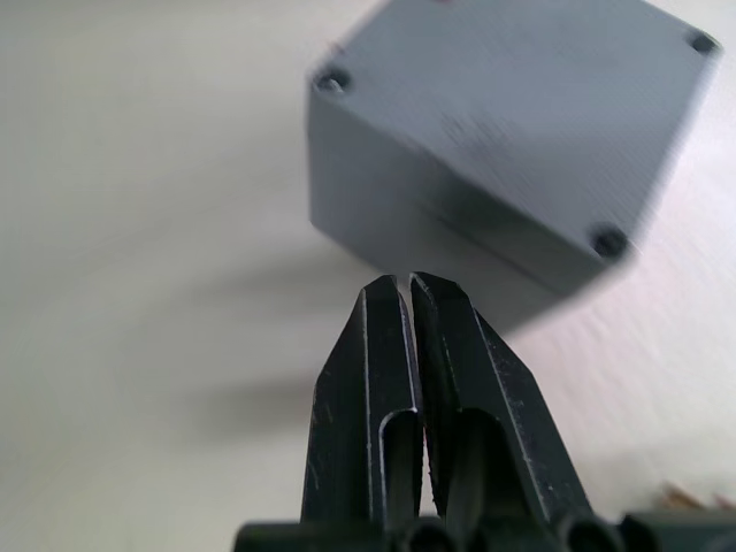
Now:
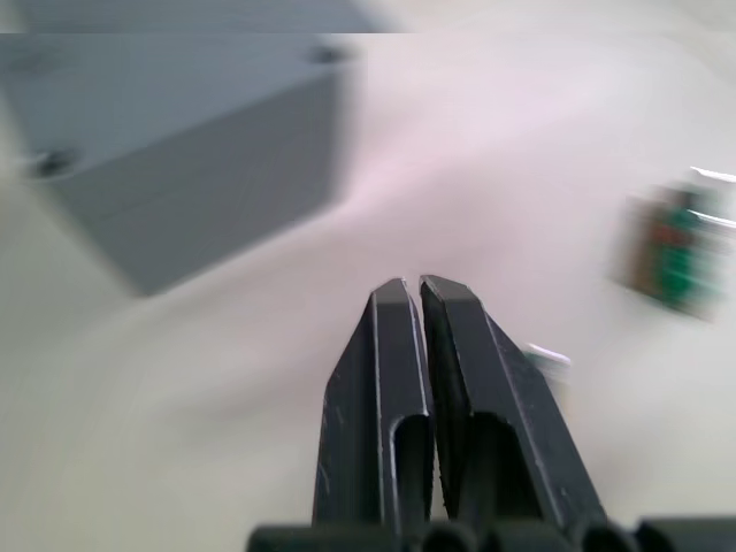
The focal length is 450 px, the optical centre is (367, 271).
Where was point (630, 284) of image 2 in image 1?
out of view
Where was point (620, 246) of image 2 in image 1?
out of view
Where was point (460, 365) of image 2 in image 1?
on the gripper
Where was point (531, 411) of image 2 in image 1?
on the gripper
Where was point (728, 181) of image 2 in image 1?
out of view
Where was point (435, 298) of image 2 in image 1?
on the gripper
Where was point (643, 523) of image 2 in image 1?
on the gripper
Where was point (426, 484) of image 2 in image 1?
on the gripper
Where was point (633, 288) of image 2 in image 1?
out of view
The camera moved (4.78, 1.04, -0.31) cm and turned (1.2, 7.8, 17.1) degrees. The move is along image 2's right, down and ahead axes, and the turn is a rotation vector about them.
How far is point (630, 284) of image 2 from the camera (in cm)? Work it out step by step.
Match in image 1: out of view, so can't triangulate
Estimated depth: about 14.1 cm
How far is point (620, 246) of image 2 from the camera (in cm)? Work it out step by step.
Match in image 1: out of view, so can't triangulate
Estimated depth: about 14.7 cm
